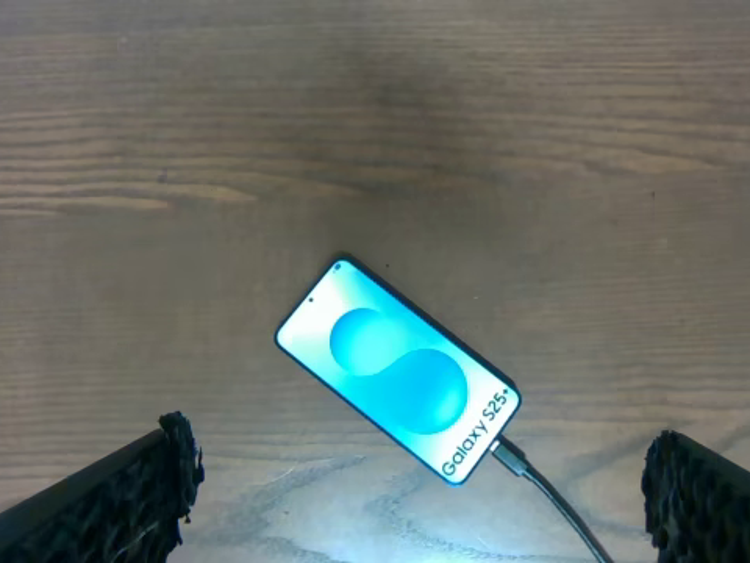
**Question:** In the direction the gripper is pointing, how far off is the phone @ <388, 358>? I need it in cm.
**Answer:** 20.7 centimetres

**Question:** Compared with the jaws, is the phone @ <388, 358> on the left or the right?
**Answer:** left

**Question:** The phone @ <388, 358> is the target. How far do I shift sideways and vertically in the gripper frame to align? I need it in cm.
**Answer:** 2.1 centimetres left, then 12.0 centimetres down

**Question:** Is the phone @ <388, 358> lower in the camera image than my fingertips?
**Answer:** no

